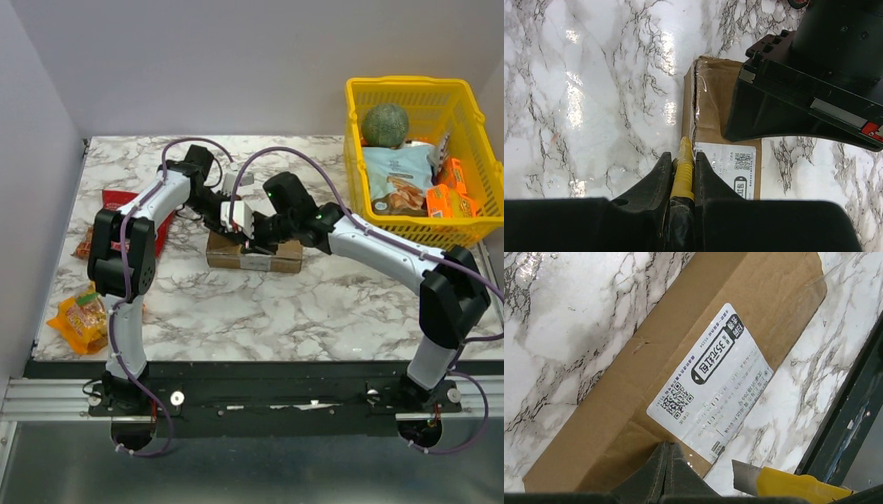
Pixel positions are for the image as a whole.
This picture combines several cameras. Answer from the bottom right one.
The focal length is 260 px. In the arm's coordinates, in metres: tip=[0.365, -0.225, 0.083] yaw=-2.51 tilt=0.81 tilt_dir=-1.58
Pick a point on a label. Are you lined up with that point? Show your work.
Label: at (715, 384)
Going straight down, the gripper lands at: (624, 419)
Offset right in the picture ≈ 0.031 m
Offset up in the picture ≈ 0.033 m
Picture right, in the arm's axes = (cos(yaw), sin(yaw)) = (cos(-2.51), sin(-2.51)) = (-0.807, -0.590)
Picture up, in the arm's axes = (-sin(yaw), cos(yaw)) = (0.590, -0.807)
Move = offset right · picture right + offset up · picture up = 0.031 · (-0.807, -0.590) + 0.033 · (0.590, -0.807) = (-0.006, -0.045) m
Target = tip + move = (0.365, -0.225) + (-0.006, -0.045) = (0.359, -0.270) m
Distance to move = √((-0.006)² + (-0.045)²) = 0.045 m
Lined up (within 0.02 m)? 0.045 ≥ 0.02, so no
